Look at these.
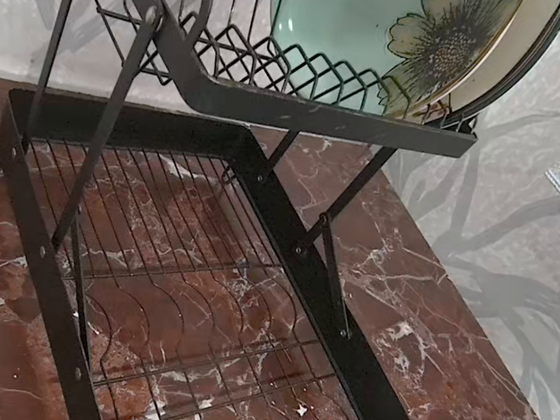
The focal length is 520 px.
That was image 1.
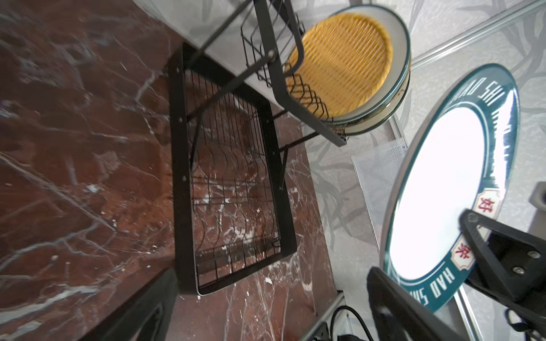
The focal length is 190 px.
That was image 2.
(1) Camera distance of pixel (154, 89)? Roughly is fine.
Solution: about 36 centimetres
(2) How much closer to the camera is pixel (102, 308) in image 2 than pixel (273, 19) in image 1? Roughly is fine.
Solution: 19 centimetres
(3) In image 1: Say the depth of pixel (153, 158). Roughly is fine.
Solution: about 61 centimetres
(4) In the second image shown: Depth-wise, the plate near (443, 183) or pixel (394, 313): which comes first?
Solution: pixel (394, 313)
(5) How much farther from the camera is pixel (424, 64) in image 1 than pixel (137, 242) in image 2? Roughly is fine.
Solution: 11 centimetres
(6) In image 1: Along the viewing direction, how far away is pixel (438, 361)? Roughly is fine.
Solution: about 69 centimetres
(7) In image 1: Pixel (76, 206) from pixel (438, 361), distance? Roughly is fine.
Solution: about 52 centimetres
